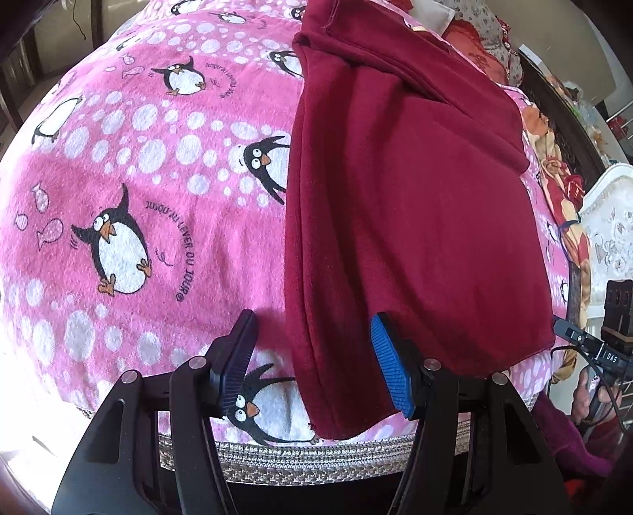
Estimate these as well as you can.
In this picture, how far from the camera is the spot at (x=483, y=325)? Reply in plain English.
Relative to the camera, the spot at (x=483, y=325) sits at a depth of 158 mm.
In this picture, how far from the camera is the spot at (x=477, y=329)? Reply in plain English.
Relative to the camera, the spot at (x=477, y=329) sits at a depth of 154 mm.
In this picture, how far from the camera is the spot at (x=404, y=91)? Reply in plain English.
Relative to the camera, the spot at (x=404, y=91) sits at a depth of 211 mm.
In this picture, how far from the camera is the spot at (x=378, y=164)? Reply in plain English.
Relative to the camera, the spot at (x=378, y=164) sits at a depth of 165 mm.
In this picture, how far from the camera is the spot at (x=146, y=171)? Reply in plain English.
Relative to the camera, the spot at (x=146, y=171) sits at a depth of 112 mm.
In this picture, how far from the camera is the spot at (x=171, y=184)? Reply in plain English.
Relative to the camera, the spot at (x=171, y=184) sits at a depth of 118 mm.
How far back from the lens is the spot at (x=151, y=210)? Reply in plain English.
Measured from the camera, the spot at (x=151, y=210) is 109 mm away.
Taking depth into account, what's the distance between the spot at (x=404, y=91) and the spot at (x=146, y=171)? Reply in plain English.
Measured in 3D, the distance from the spot at (x=404, y=91) to the spot at (x=146, y=171) is 261 mm.
